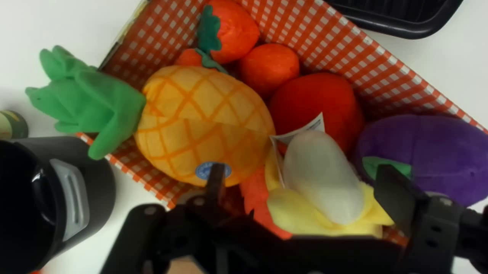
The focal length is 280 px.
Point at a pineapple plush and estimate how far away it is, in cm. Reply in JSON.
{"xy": [206, 121], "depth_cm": 16.9}
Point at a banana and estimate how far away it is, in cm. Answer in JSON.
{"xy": [320, 179], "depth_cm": 16.4}
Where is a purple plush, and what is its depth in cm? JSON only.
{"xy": [422, 152], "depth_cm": 17.4}
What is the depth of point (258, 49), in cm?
24.6
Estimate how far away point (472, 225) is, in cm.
11.0
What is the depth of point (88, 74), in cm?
16.8
